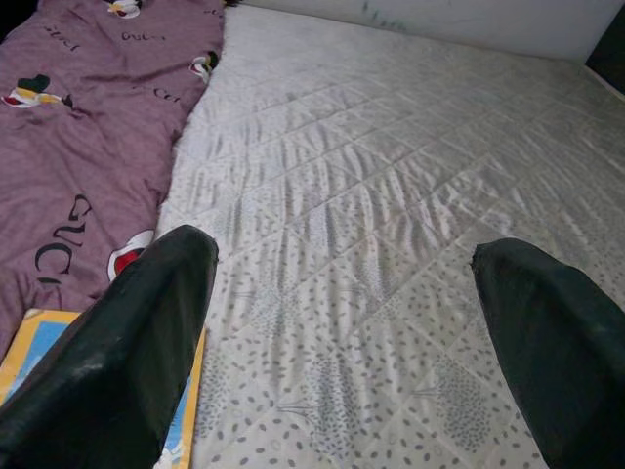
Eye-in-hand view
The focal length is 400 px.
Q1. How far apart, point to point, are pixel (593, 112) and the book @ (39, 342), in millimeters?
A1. 1390 millimeters.

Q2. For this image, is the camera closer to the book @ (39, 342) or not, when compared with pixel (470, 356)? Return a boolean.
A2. True

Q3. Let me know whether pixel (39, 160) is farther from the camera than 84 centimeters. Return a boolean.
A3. False

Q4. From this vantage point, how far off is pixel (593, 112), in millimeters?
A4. 1145 millimeters.

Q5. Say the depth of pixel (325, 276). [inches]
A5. 21.3 inches.

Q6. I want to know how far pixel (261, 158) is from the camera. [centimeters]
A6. 69.9 centimeters.

